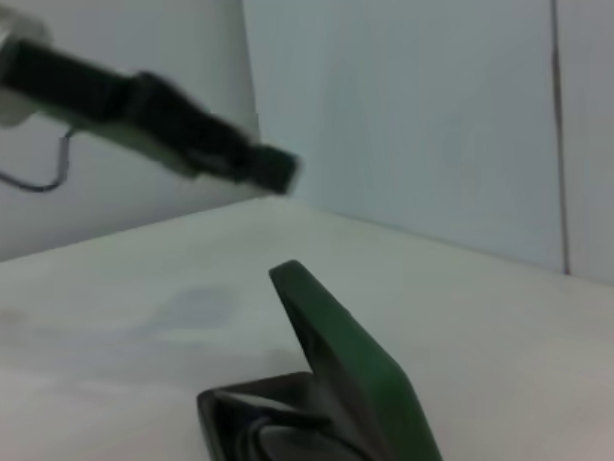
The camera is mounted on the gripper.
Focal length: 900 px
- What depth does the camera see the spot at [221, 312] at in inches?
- 25.1 inches
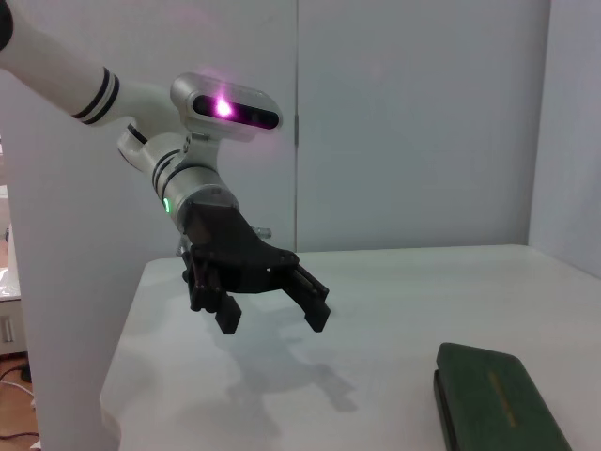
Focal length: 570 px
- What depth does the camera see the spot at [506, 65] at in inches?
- 33.5 inches
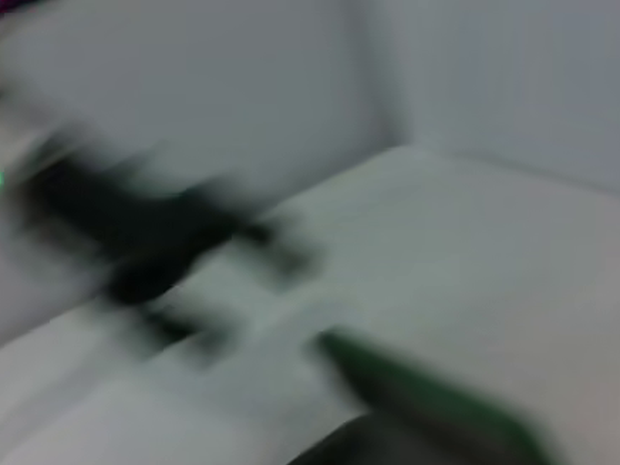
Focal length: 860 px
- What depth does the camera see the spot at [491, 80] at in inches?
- 31.2 inches
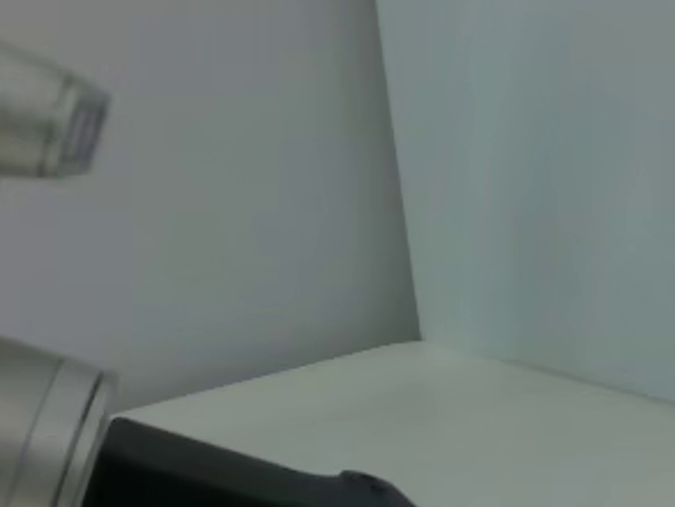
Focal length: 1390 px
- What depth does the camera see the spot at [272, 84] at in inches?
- 35.6 inches
